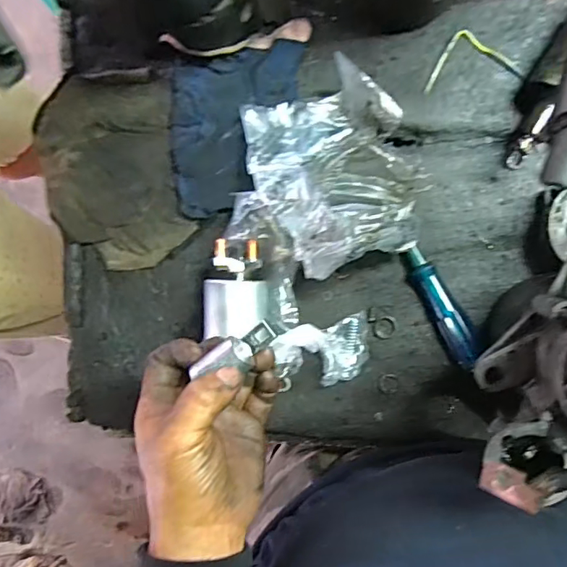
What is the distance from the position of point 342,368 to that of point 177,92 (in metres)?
0.284

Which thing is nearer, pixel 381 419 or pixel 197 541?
pixel 197 541

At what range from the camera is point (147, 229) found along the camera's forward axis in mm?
497

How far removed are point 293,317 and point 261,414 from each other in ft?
0.400

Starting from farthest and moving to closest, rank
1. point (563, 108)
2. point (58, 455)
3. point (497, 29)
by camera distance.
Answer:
point (58, 455), point (497, 29), point (563, 108)

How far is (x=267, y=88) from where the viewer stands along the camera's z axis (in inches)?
18.33

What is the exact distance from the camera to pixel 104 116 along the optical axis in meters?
0.494

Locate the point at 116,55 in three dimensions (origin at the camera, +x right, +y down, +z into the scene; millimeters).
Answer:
(-143, -195, 495)

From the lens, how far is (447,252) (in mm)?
466

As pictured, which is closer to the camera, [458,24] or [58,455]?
[458,24]

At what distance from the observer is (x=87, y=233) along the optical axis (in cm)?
50.2

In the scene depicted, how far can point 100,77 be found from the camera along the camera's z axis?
0.493 m

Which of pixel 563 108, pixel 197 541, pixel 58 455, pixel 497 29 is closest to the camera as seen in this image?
pixel 563 108

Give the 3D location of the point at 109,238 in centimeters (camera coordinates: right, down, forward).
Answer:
(-15.8, -3.7, 49.8)

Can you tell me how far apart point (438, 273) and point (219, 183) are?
212 mm

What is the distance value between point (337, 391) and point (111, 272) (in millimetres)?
242

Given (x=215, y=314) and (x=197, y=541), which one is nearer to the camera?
(x=197, y=541)

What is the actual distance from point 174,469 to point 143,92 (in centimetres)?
34.2

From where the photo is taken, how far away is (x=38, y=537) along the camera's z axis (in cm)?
139.9

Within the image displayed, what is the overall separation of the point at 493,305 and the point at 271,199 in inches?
8.72

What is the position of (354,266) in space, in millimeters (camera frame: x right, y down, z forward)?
(68, -13, 478)

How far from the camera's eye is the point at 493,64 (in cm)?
44.7

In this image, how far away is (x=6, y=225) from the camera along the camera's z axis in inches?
27.40
